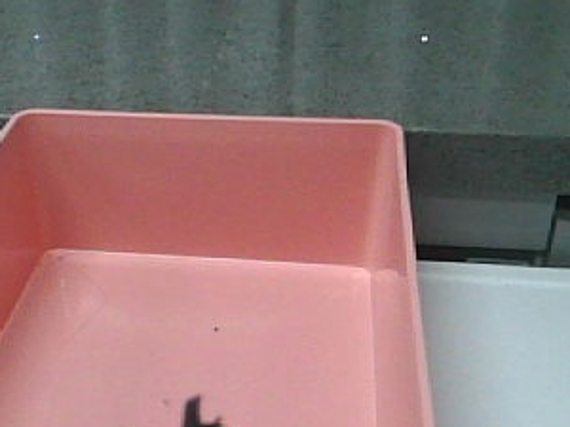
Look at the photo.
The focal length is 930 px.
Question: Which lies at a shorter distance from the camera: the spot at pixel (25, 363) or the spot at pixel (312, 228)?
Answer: Checking the spot at pixel (25, 363) against the spot at pixel (312, 228), the one with less depth is the spot at pixel (25, 363).

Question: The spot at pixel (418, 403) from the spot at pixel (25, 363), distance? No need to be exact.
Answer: The vector from the spot at pixel (418, 403) to the spot at pixel (25, 363) has a length of 10 inches.

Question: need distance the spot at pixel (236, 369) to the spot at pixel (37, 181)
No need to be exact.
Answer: A string stretched from the spot at pixel (236, 369) to the spot at pixel (37, 181) would measure 7 inches.

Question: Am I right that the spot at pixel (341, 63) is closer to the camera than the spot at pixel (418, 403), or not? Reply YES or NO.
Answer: NO.

